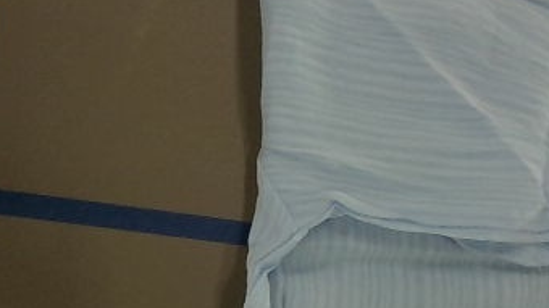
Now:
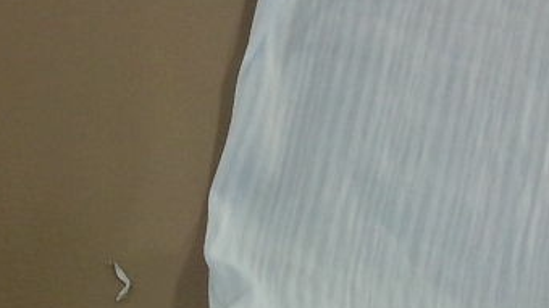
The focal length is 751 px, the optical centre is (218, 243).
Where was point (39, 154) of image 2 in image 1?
out of view
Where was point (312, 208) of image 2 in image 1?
out of view
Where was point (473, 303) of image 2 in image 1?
out of view
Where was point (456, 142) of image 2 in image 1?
out of view
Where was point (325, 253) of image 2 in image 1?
out of view
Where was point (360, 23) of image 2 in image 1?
out of view
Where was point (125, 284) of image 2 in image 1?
out of view
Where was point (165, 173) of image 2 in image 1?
out of view
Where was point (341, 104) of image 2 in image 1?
out of view
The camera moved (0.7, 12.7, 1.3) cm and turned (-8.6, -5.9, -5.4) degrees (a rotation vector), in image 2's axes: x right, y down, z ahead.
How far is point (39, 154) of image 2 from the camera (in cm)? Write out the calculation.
Same point in image 1: out of view, so can't triangulate
Depth by eye ≈ 26.5 cm
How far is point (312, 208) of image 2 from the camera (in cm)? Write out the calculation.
Same point in image 1: out of view, so can't triangulate
Depth by eye ≈ 26.9 cm
